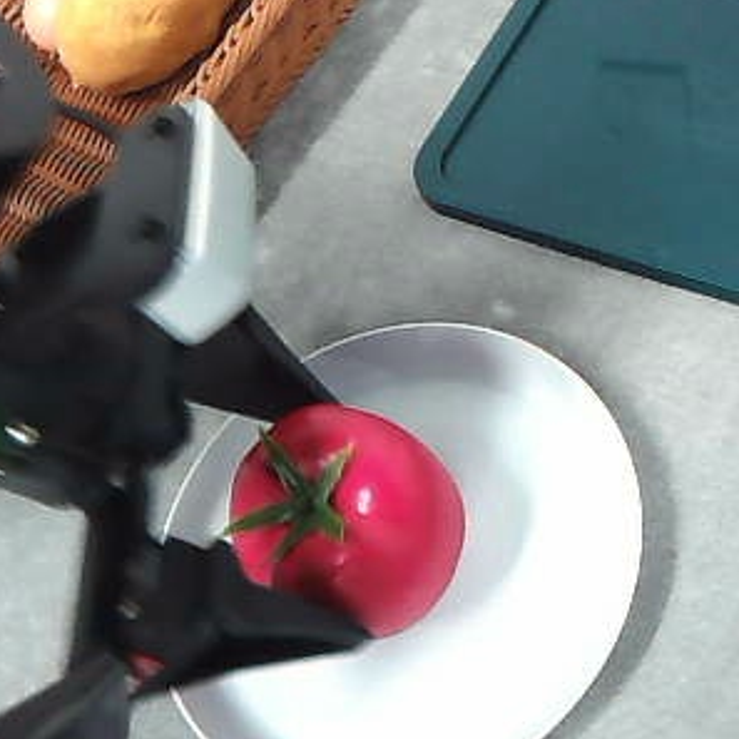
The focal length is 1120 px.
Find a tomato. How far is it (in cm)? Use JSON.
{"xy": [344, 503], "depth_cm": 35.1}
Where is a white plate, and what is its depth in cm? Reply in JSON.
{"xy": [394, 722], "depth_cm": 38.6}
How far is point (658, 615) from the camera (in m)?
0.382
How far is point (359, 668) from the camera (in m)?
0.399
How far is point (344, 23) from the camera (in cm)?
56.8
